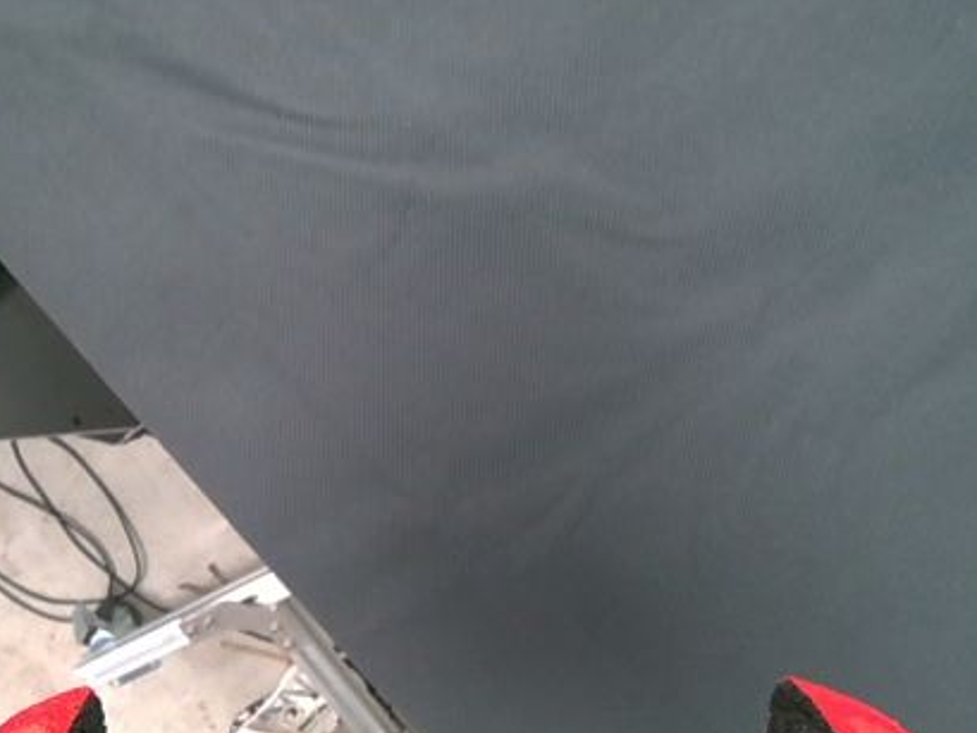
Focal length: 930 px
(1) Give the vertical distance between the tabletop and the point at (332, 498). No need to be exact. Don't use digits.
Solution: Zero centimetres.
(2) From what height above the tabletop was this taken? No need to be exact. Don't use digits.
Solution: Twenty-two centimetres.
